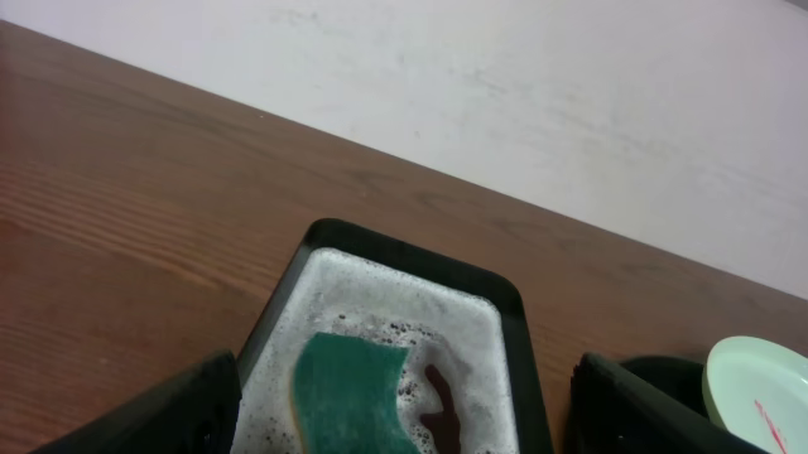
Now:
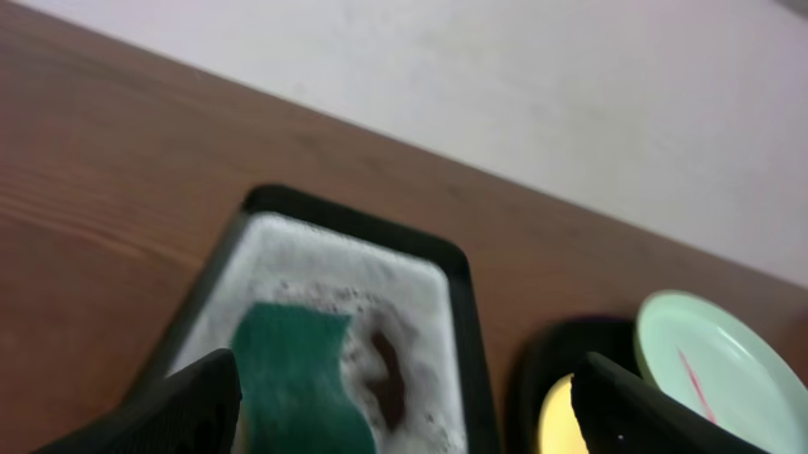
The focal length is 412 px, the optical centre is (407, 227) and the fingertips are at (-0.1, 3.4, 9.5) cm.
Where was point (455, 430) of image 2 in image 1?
out of view
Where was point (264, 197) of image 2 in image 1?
[324, 231]
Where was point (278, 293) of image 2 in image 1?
[336, 324]
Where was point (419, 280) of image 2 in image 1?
[472, 316]
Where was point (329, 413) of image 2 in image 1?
[387, 446]
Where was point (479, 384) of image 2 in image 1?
[535, 425]
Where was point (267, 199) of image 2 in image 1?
[326, 233]
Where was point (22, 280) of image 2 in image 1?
[114, 306]
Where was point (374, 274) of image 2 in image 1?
[427, 308]
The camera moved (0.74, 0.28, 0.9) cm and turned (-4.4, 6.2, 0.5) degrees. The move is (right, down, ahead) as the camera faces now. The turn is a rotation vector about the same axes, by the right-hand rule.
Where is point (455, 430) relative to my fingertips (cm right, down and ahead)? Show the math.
Same point in image 1: out of view, so can't triangulate
Depth by eye ≈ 25.4 cm
Right of the camera = (x − centre x) × depth / focal length = (455 − 407) × 25.4 / 412 = 3.0 cm
Down from the camera = (y − centre y) × depth / focal length = (430 − 227) × 25.4 / 412 = 12.5 cm
From the fingertips = (right, down, depth) − fingertips = (3.0, 12.5, 25.4) − (-0.1, 3.4, 9.5) = (3.1, 9.1, 15.9) cm
Would the fingertips close on that exact spot? no
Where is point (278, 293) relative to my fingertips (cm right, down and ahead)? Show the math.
Same point in image 1: (336, 324)
Lens distortion: small, but the point shifts too little to triangulate reliably
Depth by eye ≈ 28.3 cm
Right of the camera = (x − centre x) × depth / focal length = (278 − 407) × 28.3 / 412 = -8.9 cm
Down from the camera = (y − centre y) × depth / focal length = (293 − 227) × 28.3 / 412 = 4.5 cm
From the fingertips = (right, down, depth) − fingertips = (-8.9, 4.5, 28.3) − (-0.1, 3.4, 9.5) = (-8.8, 1.1, 18.8) cm
Would the fingertips close on that exact spot? no
